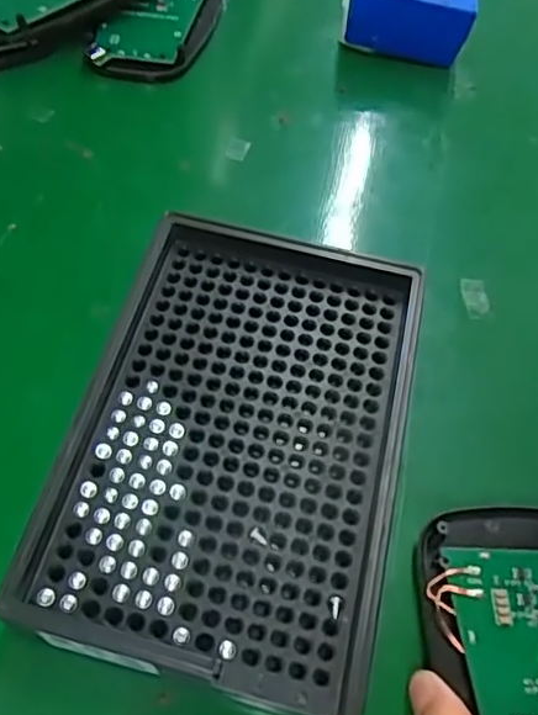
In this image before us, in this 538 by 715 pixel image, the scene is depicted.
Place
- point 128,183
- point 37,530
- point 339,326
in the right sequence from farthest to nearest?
point 128,183
point 339,326
point 37,530

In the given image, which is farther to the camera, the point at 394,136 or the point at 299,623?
the point at 394,136

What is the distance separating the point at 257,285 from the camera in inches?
9.32

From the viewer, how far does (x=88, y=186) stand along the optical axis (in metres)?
0.274

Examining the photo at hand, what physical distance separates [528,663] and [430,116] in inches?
8.76

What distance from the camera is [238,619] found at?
18.0cm

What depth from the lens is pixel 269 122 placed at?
301 millimetres

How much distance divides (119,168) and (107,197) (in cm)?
1.7

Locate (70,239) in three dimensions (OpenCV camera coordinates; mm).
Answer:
(-73, -44, 258)

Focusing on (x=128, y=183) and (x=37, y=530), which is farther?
(x=128, y=183)

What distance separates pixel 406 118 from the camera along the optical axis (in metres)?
0.309

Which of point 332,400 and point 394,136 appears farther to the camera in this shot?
point 394,136

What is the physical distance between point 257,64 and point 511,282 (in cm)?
15.1

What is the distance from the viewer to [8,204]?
0.265 meters

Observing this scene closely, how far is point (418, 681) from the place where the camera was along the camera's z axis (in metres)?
0.183

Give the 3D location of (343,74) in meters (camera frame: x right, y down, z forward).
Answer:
(0.034, -0.130, 0.323)

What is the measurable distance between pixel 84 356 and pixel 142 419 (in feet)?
0.138

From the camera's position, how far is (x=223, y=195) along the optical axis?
27.7 centimetres

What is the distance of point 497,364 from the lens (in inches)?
9.79

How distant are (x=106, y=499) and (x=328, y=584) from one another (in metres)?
0.064

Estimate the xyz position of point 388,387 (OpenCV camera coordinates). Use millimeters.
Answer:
(36, 9, 220)

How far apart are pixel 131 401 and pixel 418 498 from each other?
3.55 inches

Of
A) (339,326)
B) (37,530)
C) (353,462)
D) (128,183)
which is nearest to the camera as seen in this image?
(37,530)
